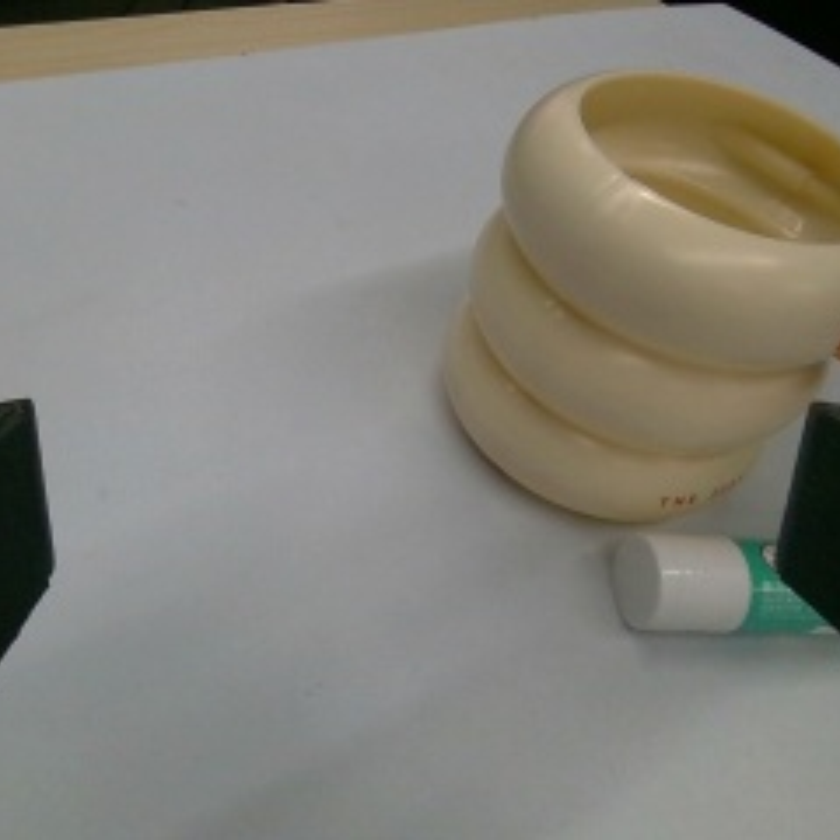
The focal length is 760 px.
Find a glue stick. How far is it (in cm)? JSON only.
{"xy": [694, 586], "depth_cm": 19.4}
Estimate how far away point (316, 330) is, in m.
0.264
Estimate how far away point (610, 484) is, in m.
0.209
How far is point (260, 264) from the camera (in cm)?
28.2
